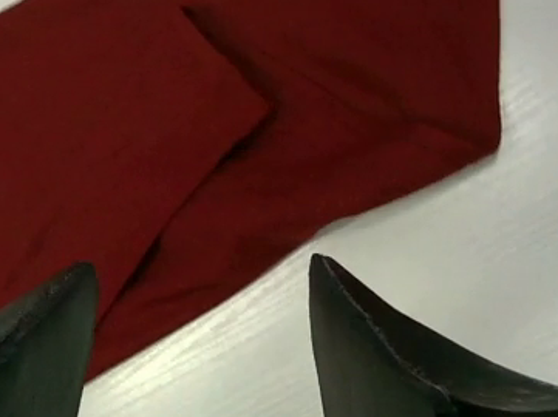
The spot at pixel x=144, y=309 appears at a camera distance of 13.5 in.
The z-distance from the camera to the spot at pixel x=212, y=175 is 13.2 in.
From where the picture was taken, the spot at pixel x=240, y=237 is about 12.9 in away.
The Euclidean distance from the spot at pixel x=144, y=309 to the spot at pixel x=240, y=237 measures 2.8 in.
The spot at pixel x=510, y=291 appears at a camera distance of 11.5 in.
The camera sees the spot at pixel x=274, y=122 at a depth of 12.8 in.
